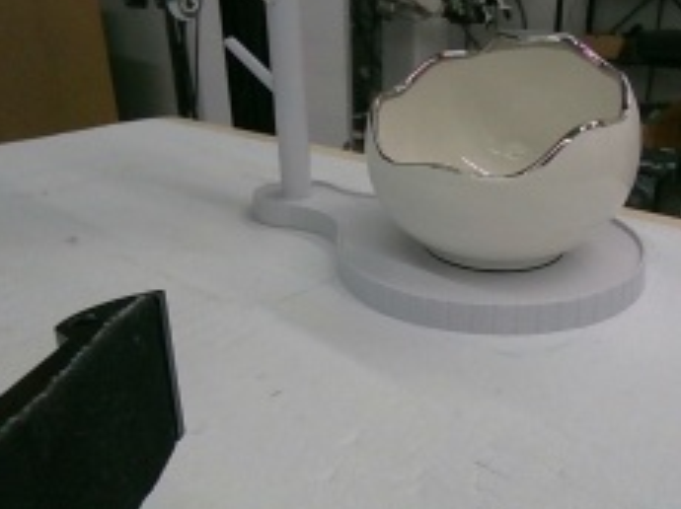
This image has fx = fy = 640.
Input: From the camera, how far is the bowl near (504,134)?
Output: Roughly 0.365 meters.
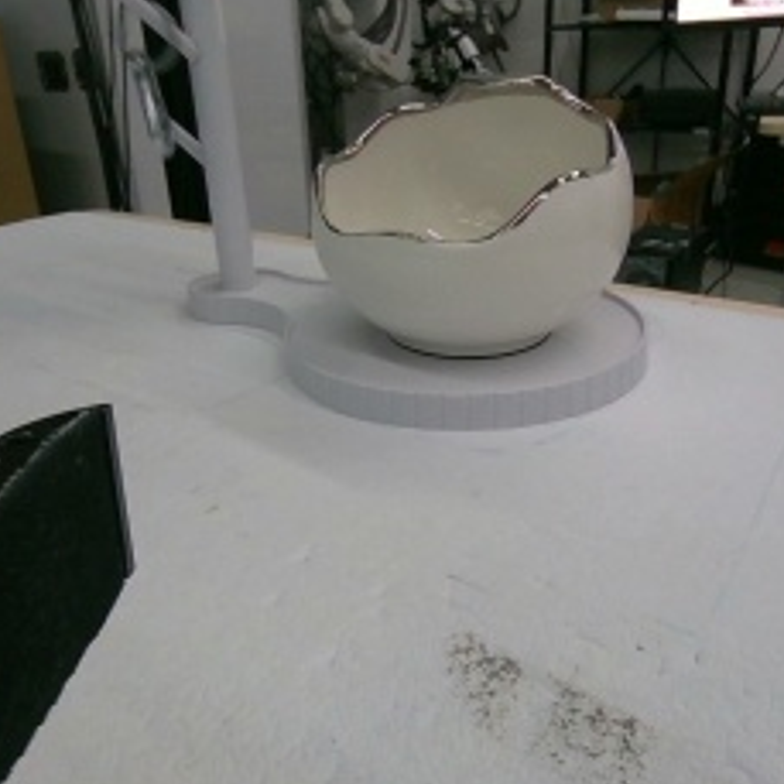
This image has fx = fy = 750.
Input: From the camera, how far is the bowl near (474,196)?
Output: Roughly 0.358 meters.
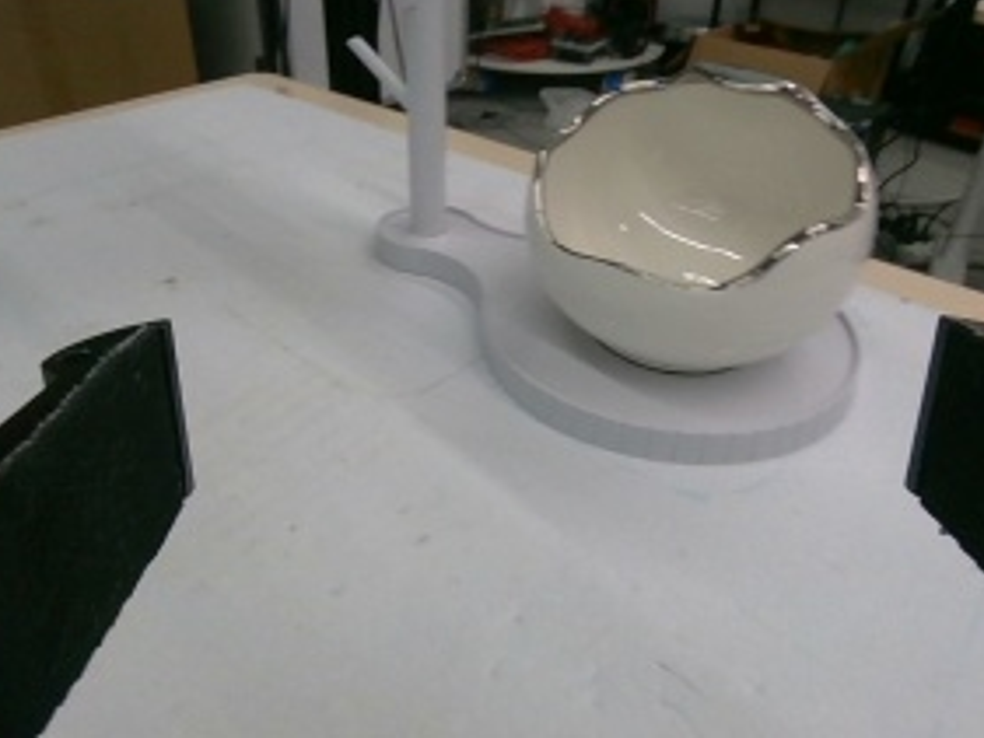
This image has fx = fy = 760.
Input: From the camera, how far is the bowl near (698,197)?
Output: Roughly 0.348 meters.
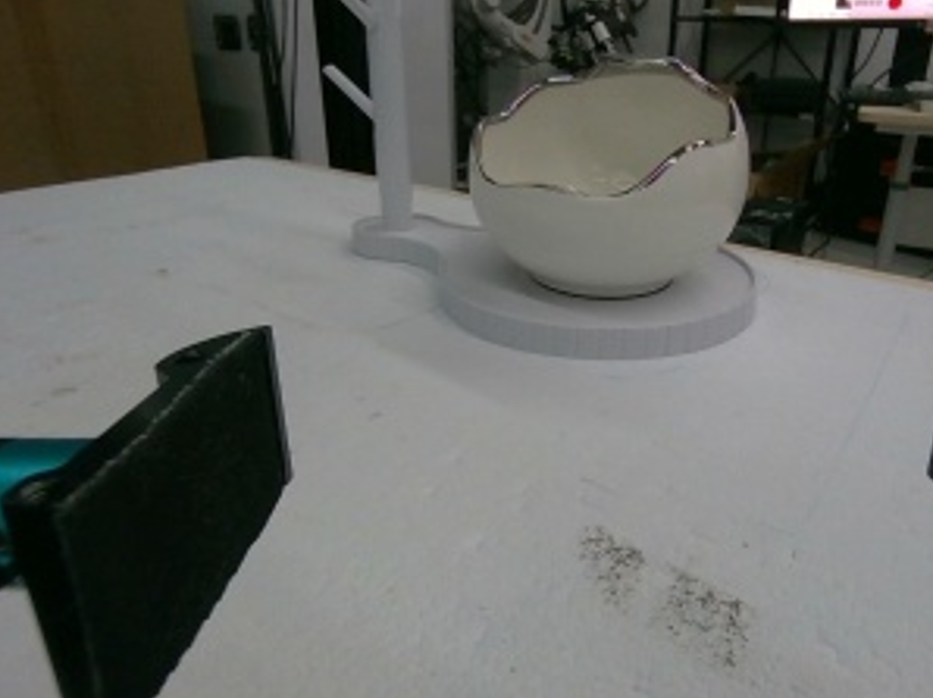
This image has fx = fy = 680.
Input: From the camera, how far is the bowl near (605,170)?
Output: Roughly 0.378 meters.
